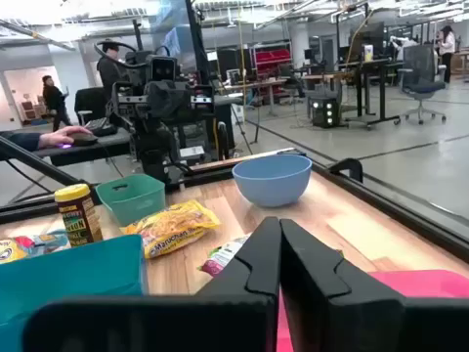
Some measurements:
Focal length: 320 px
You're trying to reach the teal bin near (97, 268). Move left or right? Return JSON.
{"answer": "left"}
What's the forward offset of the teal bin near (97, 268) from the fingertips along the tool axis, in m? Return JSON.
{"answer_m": 0.238}
